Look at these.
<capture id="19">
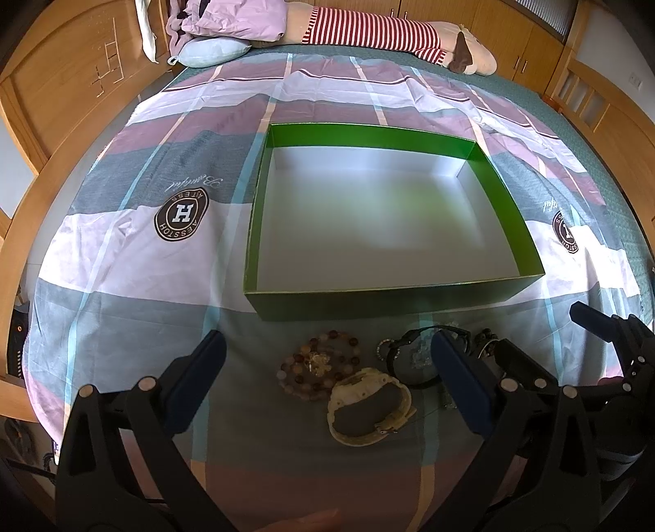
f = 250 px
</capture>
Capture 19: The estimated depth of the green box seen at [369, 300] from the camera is 18 centimeters.
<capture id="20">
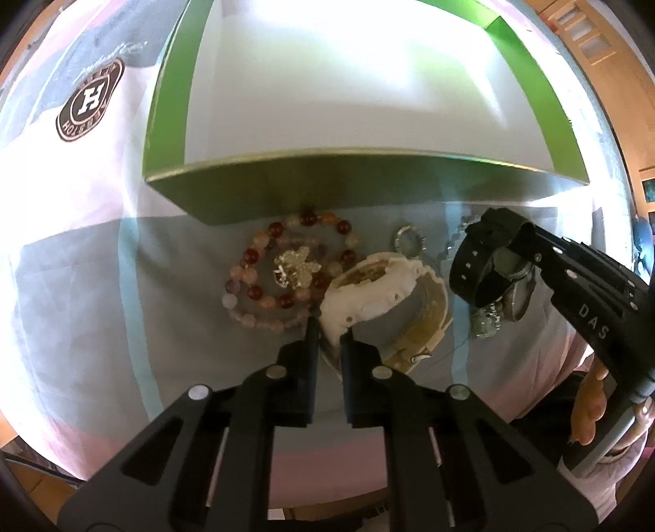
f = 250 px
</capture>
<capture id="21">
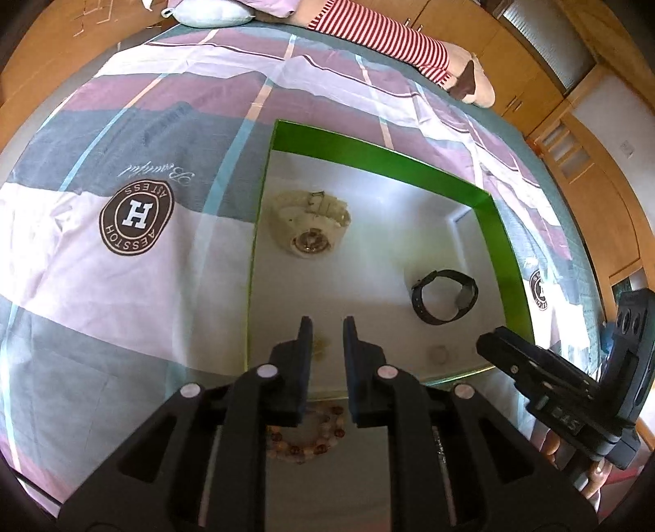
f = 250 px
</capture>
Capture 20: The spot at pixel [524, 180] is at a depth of 10 centimeters.
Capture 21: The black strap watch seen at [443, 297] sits 26 centimeters from the camera.
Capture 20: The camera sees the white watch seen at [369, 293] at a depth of 10 centimeters.
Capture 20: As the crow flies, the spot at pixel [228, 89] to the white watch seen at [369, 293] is 15 centimeters.
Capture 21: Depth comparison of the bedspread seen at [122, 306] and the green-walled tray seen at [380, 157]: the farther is the green-walled tray.
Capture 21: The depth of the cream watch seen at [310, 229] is 19 centimeters.
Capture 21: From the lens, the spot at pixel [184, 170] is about 21 centimeters away.
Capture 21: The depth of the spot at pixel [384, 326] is 22 centimeters.
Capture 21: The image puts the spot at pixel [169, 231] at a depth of 18 centimeters.
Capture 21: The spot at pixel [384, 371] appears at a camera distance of 8 centimeters.
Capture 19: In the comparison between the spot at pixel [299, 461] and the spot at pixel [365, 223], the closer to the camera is the spot at pixel [299, 461].
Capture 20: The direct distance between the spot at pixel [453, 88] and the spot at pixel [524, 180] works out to 12 centimeters.
